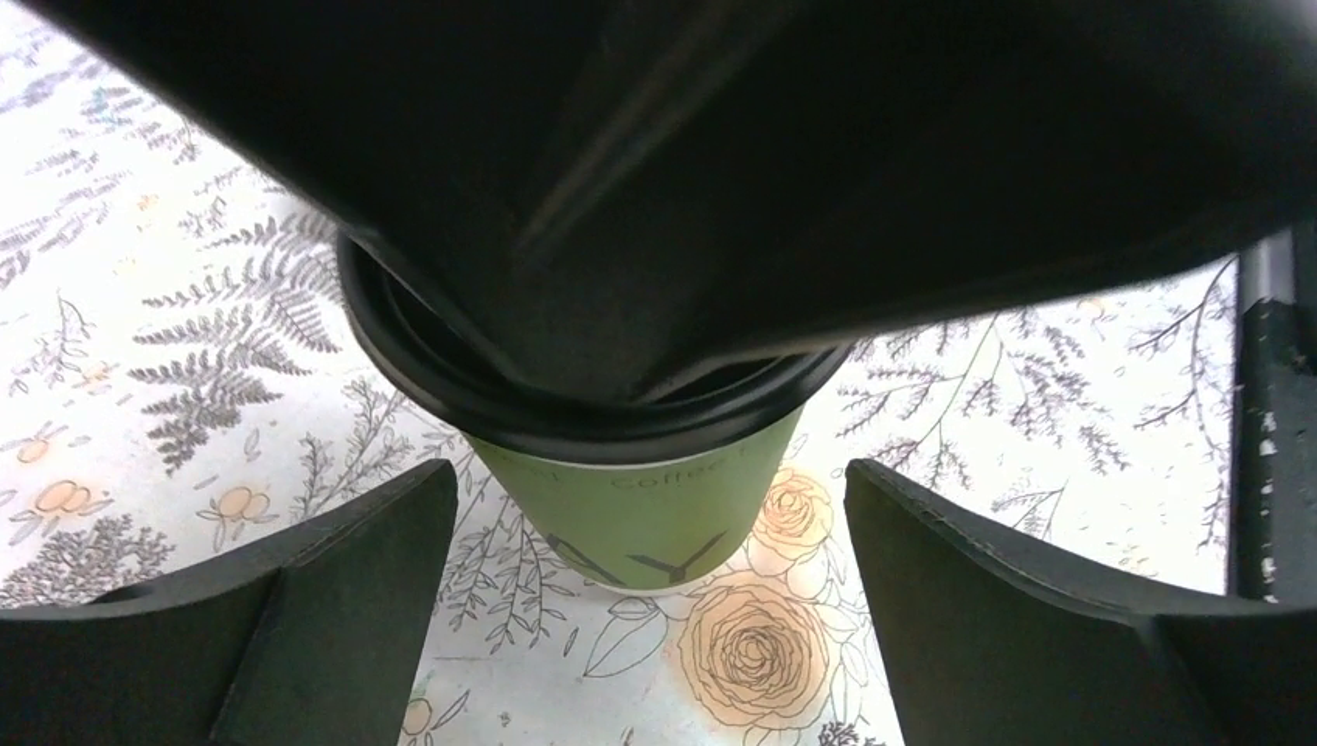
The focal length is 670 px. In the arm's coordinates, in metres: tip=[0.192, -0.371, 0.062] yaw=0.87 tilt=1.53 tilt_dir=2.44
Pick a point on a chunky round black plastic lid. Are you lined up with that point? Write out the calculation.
Chunky round black plastic lid: at (743, 397)
Where the gripper would land if lowered vertically: (661, 558)
Offset right in the image ≈ 0.015 m
Offset up in the image ≈ -0.023 m, ignoring height (the point only appears above the landing spot because of the viewpoint)
Image right, in the arm's axes = (cos(yaw), sin(yaw)) = (cos(0.87), sin(0.87)) = (0.645, 0.764)
Image up, in the arm's axes = (-sin(yaw), cos(yaw)) = (-0.764, 0.645)
Move = offset right × image right + offset up × image up = 0.015 × (0.645, 0.764) + (-0.023) × (-0.764, 0.645) = (0.027, -0.003) m
Target = tip + move = (0.192, -0.371) + (0.027, -0.003) = (0.219, -0.374) m
Distance to move = √(0.027² + (-0.003)²) = 0.027 m
Lined up (within 0.02 m)? 0.027 ≥ 0.02, so no
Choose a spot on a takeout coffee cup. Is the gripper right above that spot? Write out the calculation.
Takeout coffee cup: at (637, 481)
Where the gripper would land if lowered vertically: (661, 558)
Offset right in the image ≈ 0.000 m
Offset up in the image ≈ -0.026 m, ignoring height (the point only appears above the landing spot because of the viewpoint)
Image right, in the arm's axes = (cos(yaw), sin(yaw)) = (cos(0.87), sin(0.87)) = (0.645, 0.764)
Image up, in the arm's axes = (-sin(yaw), cos(yaw)) = (-0.764, 0.645)
Move = offset right × image right + offset up × image up = 0.000 × (0.645, 0.764) + (-0.026) × (-0.764, 0.645) = (0.020, -0.017) m
Target = tip + move = (0.192, -0.371) + (0.020, -0.017) = (0.212, -0.388) m
Distance to move = √(0.020² + (-0.017)²) = 0.026 m
Lined up (within 0.02 m)? 0.026 ≥ 0.02, so no
